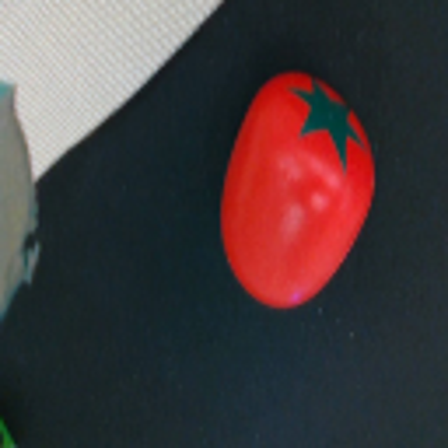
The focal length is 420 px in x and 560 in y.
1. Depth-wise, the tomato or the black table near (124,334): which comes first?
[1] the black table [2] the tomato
[2] the tomato
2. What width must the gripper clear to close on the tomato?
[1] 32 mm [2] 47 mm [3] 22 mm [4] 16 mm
[2] 47 mm
